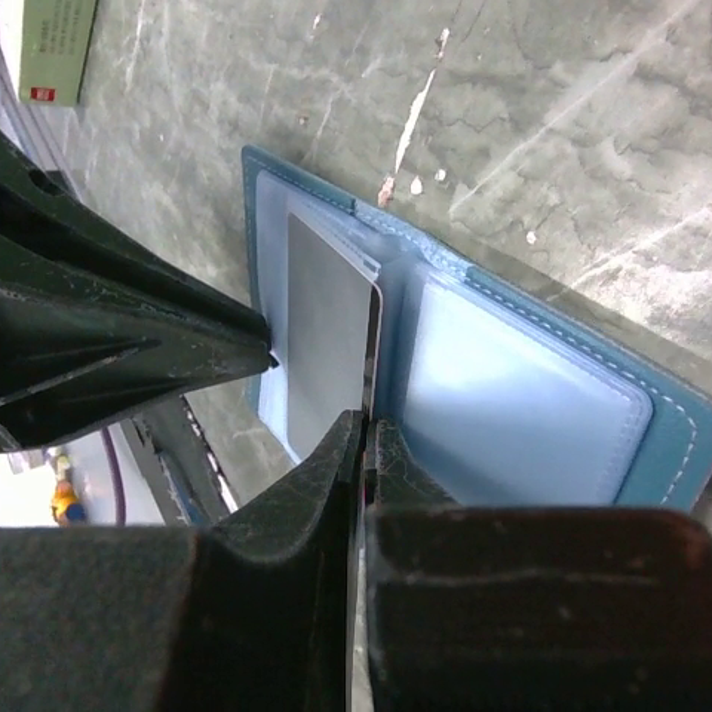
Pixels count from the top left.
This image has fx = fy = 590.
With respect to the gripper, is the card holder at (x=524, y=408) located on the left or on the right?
Right.
